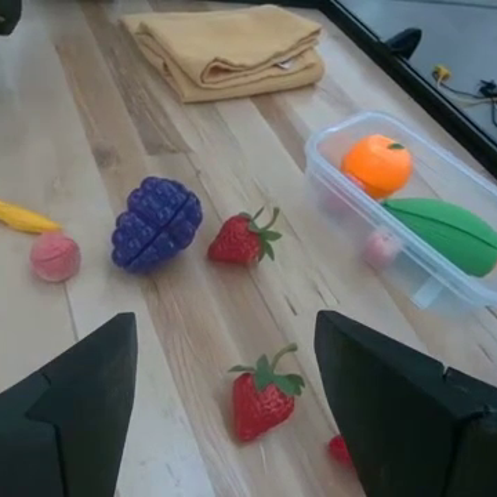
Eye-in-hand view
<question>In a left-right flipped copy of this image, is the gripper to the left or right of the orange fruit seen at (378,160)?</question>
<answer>right</answer>
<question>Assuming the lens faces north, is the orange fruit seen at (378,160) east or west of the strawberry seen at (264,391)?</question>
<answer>east</answer>
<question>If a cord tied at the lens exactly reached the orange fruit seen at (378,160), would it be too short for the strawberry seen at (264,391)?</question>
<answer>no</answer>
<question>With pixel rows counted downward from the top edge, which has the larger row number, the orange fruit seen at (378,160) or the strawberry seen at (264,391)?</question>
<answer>the strawberry</answer>
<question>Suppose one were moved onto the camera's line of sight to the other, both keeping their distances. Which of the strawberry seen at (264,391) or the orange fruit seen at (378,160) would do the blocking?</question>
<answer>the strawberry</answer>
